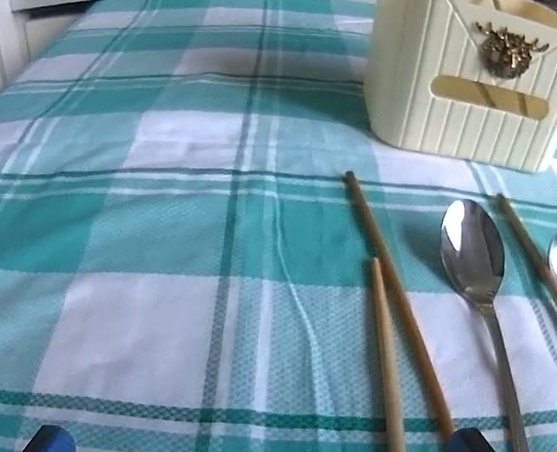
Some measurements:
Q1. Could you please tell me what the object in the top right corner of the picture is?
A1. It is a cream-colored ribbed container with a metallic ornament on it.

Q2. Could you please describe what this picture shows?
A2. A table covered with a green and white checked cloth holds some thin wooden sticks, metal spoons and a cream-colored ribbed container with a metallic ornament on its front.

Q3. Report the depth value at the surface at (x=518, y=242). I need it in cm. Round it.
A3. 29

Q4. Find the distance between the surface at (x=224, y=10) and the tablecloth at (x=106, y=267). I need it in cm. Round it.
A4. 51

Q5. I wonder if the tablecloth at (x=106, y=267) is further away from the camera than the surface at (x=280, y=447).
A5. yes

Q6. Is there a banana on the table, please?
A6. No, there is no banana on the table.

